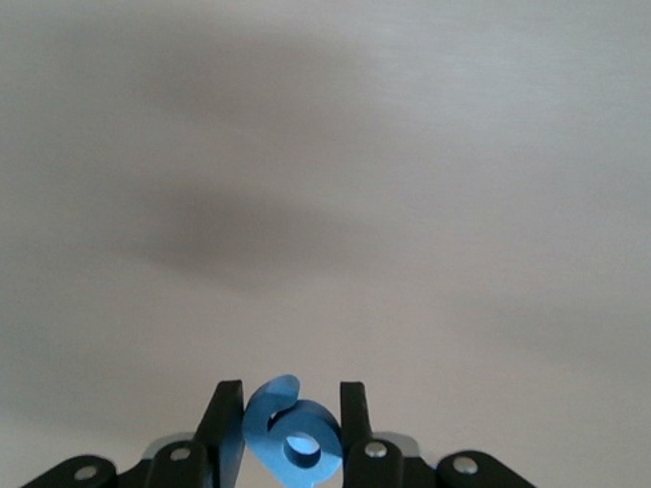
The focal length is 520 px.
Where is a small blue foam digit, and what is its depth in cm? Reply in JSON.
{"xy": [292, 432], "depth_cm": 14.5}
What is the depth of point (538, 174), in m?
0.279
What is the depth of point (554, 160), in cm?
27.7
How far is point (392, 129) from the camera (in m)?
0.273
